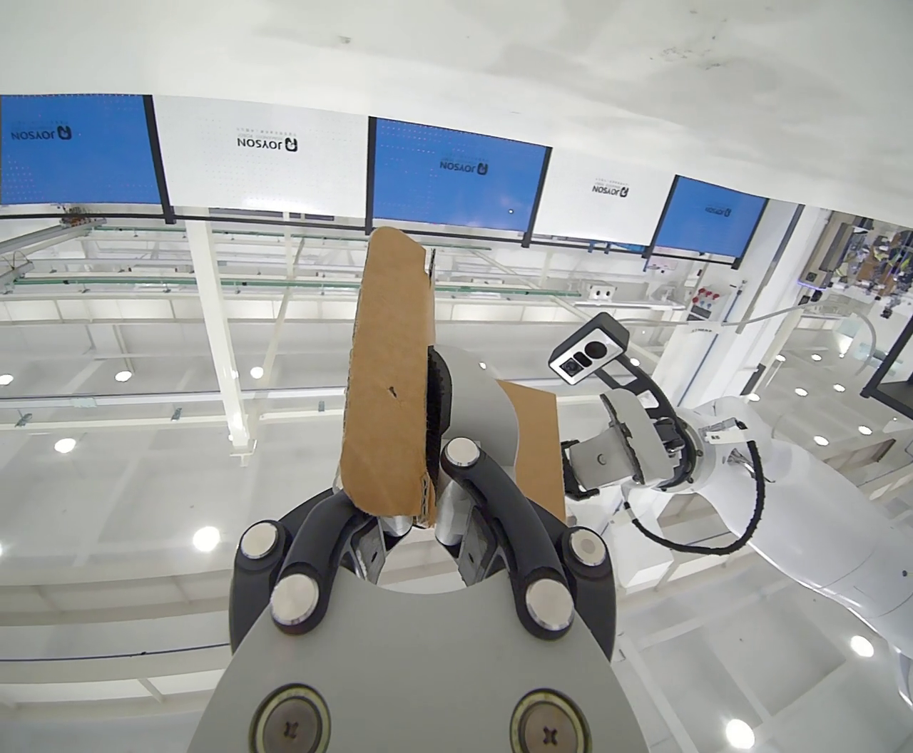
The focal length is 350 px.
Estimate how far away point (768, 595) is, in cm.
295.7
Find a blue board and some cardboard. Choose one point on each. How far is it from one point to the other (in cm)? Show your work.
Blue board: at (65, 147), depth ≈ 190.4 cm
Cardboard: at (381, 461), depth ≈ 8.3 cm
Difference in the image plane ≈ 256.9 cm
Depth difference = 190.4 - 8.3 = 182.1 cm
Distance = √(difference in the image plane² + depth difference²) = √(256.9² + 182.1²) = 314.9 cm
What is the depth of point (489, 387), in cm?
9.9
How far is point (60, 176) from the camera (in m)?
1.986
